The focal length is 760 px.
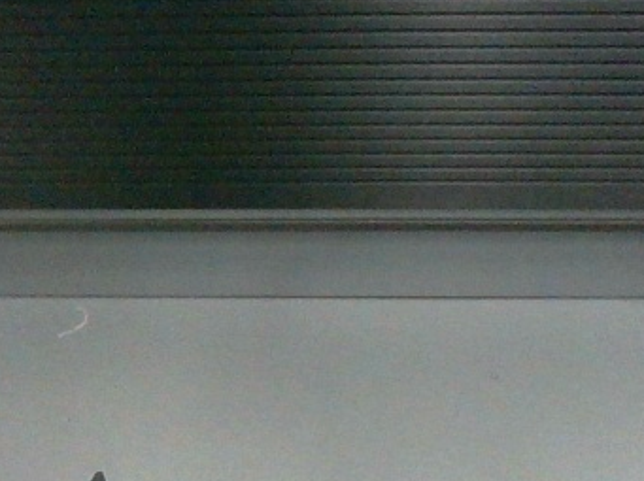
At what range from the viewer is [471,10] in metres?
1.11

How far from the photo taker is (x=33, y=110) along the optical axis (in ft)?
3.92

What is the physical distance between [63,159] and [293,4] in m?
0.43

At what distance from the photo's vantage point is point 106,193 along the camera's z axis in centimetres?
124.1

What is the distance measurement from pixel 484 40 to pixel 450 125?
5.07 inches

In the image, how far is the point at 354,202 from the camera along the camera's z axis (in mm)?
1224

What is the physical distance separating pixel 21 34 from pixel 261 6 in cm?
35.5

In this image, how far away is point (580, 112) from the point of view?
1.15 m

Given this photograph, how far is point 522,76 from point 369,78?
0.22m

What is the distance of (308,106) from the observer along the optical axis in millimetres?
1170

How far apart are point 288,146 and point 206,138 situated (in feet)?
0.41

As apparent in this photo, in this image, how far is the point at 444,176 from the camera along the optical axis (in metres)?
1.20

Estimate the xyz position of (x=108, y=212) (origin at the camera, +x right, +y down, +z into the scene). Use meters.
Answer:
(-0.347, -0.044, 1.256)

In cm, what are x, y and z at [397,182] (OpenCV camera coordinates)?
(12.0, -9.0, 120.8)

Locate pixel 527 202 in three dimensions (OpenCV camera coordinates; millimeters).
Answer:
(327, -58, 1209)

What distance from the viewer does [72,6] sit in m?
1.13

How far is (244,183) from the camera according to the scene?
48.12 inches
